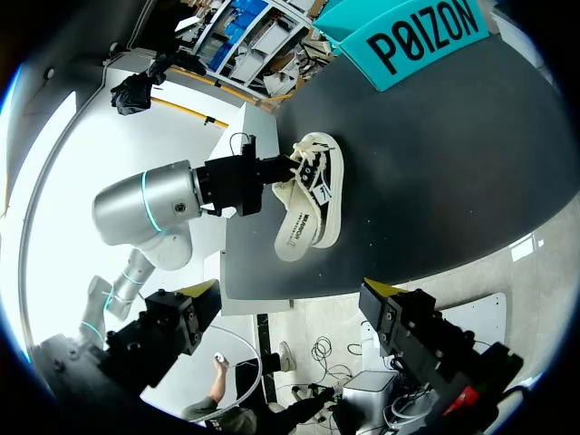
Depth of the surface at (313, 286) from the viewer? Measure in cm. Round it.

38cm

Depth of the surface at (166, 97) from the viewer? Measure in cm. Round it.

142cm

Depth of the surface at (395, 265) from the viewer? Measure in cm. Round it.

26cm

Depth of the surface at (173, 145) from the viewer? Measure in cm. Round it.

149cm

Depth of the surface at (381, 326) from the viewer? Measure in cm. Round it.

8cm

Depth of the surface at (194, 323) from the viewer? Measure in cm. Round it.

8cm

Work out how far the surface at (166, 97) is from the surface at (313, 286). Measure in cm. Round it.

225cm

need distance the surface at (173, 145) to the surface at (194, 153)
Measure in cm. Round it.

24cm

